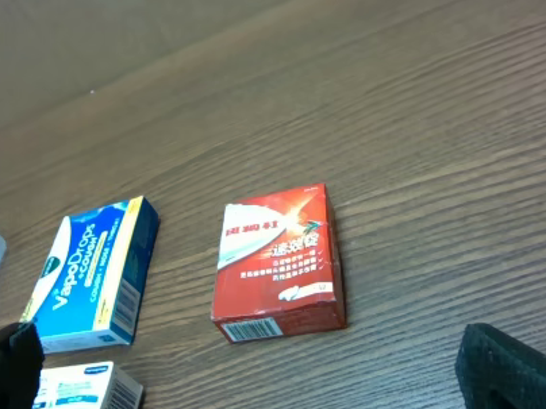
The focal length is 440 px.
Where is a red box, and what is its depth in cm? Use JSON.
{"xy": [279, 263], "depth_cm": 25.6}
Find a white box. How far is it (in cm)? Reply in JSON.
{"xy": [79, 398], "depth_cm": 23.2}
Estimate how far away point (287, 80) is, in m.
0.446
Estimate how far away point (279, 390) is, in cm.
23.4
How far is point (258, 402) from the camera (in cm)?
23.3
